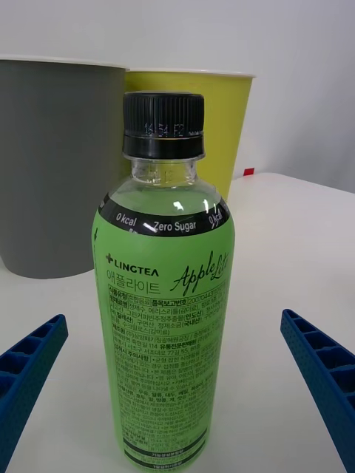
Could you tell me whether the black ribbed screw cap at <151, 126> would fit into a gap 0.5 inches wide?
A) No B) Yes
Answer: A)
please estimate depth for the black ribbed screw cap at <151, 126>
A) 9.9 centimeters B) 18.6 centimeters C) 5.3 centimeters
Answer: A)
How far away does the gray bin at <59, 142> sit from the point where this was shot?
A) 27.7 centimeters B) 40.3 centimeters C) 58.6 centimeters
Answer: A)
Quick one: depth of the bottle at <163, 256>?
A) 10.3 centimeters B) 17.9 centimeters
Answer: A)
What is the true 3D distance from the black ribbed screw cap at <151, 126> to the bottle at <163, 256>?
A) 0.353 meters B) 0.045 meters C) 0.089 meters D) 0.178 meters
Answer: B)
